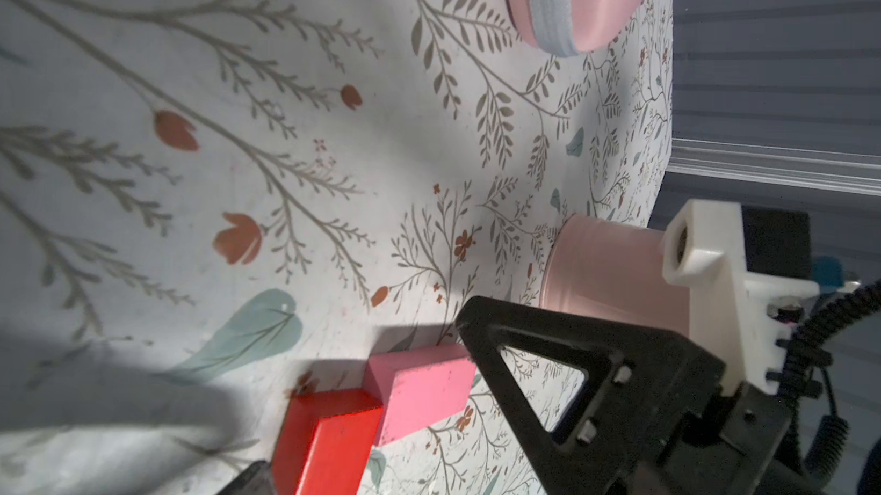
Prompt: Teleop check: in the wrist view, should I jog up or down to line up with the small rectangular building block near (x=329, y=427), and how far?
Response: up 0.004 m

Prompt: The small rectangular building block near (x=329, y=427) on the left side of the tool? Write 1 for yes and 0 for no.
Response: 1

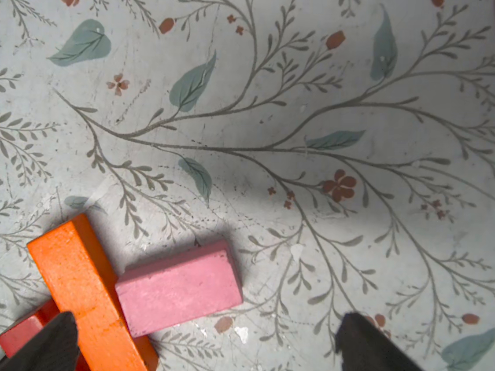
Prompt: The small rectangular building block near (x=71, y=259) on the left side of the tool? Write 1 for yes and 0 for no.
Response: 1

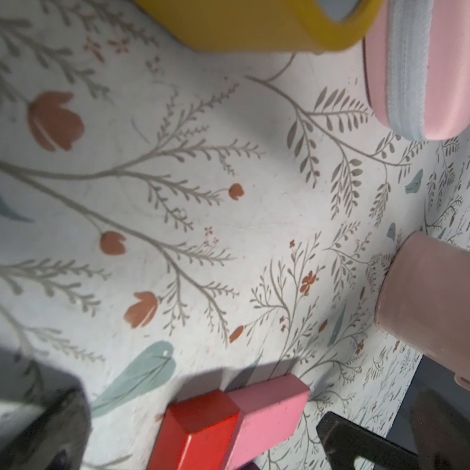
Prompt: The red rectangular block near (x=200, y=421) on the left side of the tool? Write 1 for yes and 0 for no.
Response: 1

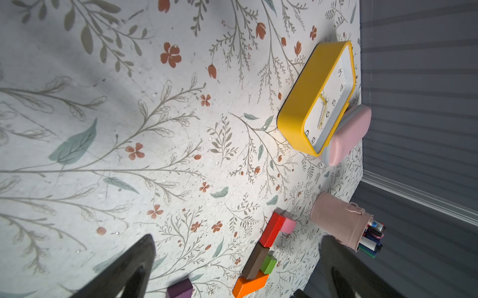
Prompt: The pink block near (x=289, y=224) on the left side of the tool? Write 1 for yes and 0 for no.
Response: 0

